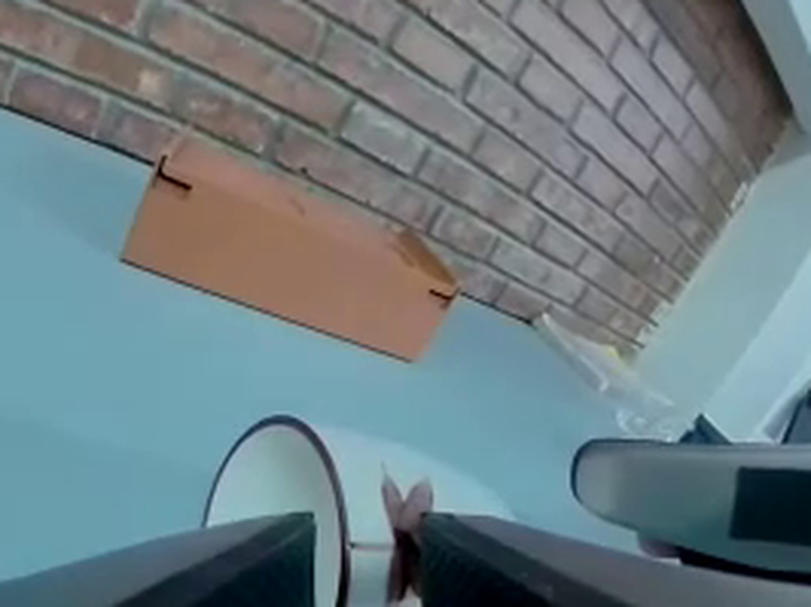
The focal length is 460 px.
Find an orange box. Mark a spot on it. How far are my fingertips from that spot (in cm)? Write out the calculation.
Where the fingertips would meet: at (396, 508), depth ≈ 11.0 cm
Orange box: at (224, 230), depth ≈ 28.7 cm
Ahead = object depth − fingertip depth = 28.7 − 11.0 = 17.7 cm
Right of the fingertips ≈ -9.9 cm
Down from the fingertips ≈ -9.7 cm
Total distance = √(ahead² + right² + down²) = √(17.7² + (-9.9)² + (-9.7)²) = 22.5 cm
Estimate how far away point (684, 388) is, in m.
0.822
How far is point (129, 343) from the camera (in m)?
0.226
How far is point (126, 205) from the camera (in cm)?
35.9
